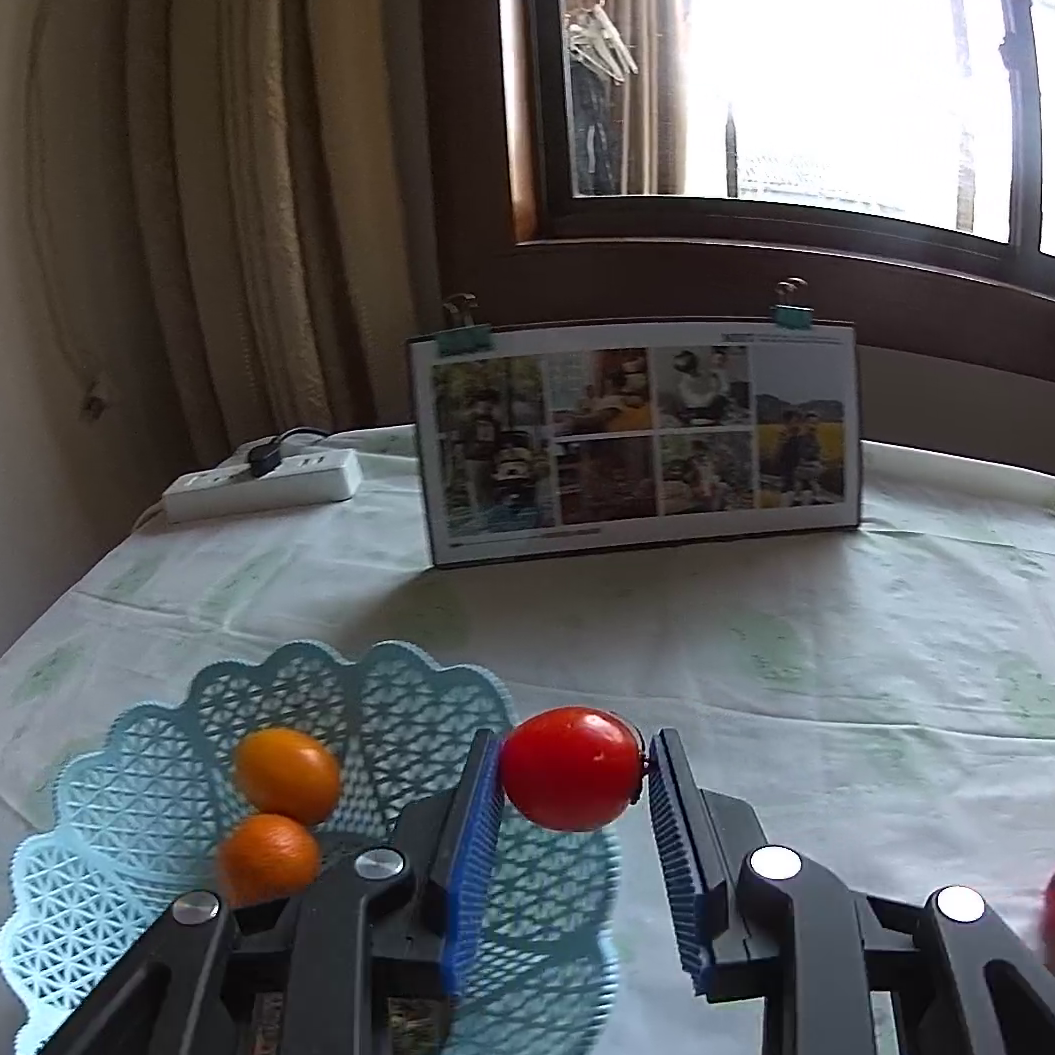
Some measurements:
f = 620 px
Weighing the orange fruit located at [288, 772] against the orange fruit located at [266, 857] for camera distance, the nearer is the orange fruit located at [266, 857].
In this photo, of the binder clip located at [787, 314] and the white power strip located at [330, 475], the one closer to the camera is the binder clip.
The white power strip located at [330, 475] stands 1.0in high.
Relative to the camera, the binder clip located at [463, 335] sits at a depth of 13.4in.
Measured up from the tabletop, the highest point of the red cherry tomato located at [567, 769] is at 4.8in.
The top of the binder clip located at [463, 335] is 6.0in above the tabletop.
